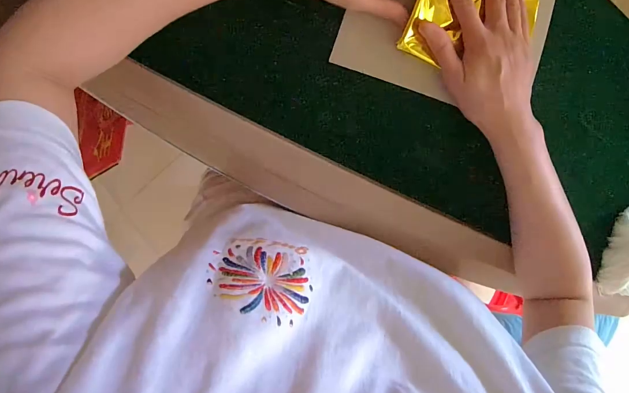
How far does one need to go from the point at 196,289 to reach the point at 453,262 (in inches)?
9.82

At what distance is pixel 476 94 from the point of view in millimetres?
253

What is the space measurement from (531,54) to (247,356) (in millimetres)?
323

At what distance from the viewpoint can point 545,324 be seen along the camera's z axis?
0.29 meters

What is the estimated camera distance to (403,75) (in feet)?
0.90

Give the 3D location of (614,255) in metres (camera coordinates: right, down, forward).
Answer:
(0.375, 0.096, 0.330)

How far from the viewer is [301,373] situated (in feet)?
0.56

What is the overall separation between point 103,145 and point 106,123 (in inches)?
1.55

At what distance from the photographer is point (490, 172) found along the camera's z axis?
316 millimetres

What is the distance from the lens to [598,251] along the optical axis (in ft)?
1.19

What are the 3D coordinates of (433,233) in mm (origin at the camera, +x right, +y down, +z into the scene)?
(111, 37, 322)

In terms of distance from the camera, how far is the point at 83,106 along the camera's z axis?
45.7 cm

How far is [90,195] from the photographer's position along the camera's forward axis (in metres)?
0.17

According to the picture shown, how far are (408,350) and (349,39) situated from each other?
0.788 ft

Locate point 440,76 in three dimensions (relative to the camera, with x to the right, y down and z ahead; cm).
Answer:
(10.5, -9.9, 27.0)

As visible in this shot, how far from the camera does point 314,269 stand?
0.784ft

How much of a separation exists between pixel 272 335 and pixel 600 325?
0.97 metres
